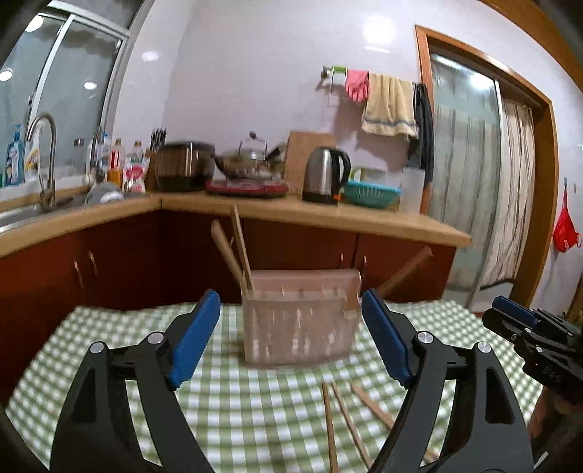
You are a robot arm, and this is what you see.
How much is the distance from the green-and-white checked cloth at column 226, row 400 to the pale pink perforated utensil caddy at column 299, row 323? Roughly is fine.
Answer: Approx. 15 centimeters.
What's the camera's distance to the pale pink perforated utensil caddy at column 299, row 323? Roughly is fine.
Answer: Approx. 29 centimeters.
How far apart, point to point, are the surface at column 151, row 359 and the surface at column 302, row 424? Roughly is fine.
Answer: Approx. 26 centimeters.
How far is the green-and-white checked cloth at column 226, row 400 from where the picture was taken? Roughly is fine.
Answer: Approx. 24 centimeters.
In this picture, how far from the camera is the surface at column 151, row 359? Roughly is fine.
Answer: Approx. 6 centimeters.
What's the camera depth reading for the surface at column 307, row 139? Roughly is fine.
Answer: Approx. 113 centimeters.
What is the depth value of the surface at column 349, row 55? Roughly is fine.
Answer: Approx. 98 centimeters.
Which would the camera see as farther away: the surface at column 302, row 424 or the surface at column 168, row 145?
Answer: The surface at column 168, row 145.
